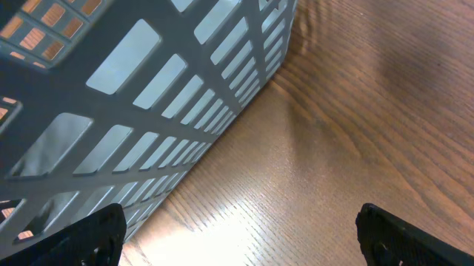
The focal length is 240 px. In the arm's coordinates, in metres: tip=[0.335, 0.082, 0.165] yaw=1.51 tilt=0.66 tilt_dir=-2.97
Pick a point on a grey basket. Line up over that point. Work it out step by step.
Grey basket: pixel (129, 85)
Where the gripper would land: (265, 193)
Offset right in the picture ≈ -0.032 m
Offset up in the picture ≈ 0.046 m
Picture right, in the arm's axes = (cos(yaw), sin(yaw)) = (cos(1.51), sin(1.51)) = (0.061, 0.998)
Picture up, in the arm's axes = (-sin(yaw), cos(yaw)) = (-0.998, 0.061)
Move = offset right · picture right + offset up · picture up = -0.032 · (0.061, 0.998) + 0.046 · (-0.998, 0.061) = (-0.048, -0.029) m
New position = tip + move = (0.335, 0.082) + (-0.048, -0.029) = (0.287, 0.053) m
Distance to move = √((-0.048)² + (-0.029)²) = 0.056 m
Lined up already (within 0.02 m)? 0.056 ≥ 0.02, so no
